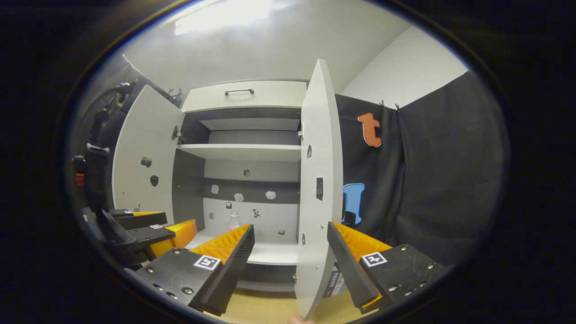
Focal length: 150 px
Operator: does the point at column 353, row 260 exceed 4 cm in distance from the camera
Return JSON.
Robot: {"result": true}
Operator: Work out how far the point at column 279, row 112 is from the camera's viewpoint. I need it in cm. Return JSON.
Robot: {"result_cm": 56.8}
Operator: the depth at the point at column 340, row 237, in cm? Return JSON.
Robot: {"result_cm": 10.7}
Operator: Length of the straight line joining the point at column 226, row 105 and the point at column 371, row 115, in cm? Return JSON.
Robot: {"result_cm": 92.7}
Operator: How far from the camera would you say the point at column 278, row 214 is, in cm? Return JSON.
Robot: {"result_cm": 76.7}
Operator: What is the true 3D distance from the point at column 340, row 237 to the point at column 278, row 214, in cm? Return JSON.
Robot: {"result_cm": 71.2}
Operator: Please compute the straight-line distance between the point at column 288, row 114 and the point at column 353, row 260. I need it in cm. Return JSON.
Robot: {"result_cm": 61.0}
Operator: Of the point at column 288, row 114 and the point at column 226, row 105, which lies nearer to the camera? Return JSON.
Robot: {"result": "point at column 226, row 105"}
